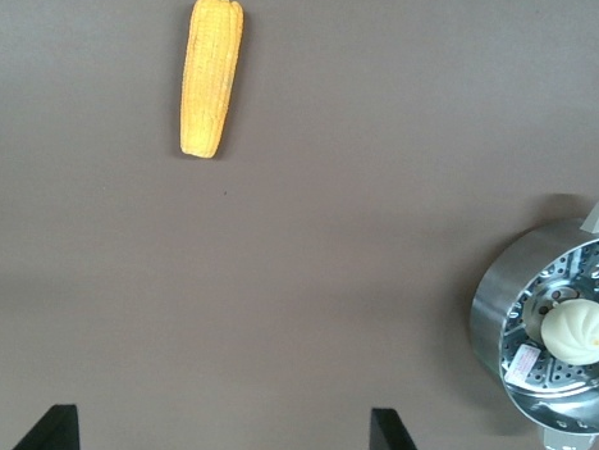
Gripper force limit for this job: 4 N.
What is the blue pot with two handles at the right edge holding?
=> The pot is silver, not blue.
Estimate depth: the spot at (362, 200). (in cm) Round it.
=> ~57 cm.
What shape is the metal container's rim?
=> Round
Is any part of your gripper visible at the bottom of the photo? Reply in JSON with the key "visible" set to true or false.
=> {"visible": true}
Judge whether the spot at (255, 351) lies more than 50 cm away from the camera.
=> Yep.
Taking the yellow-orange corn at (209, 75) as the closer one, how much farther is the white bun at (576, 331) in cm? Round it.
=> ~11 cm.
Report the depth value at the spot at (118, 31). (in cm) Round it.
=> ~50 cm.
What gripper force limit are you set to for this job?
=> The gripper force limit is 4 N.
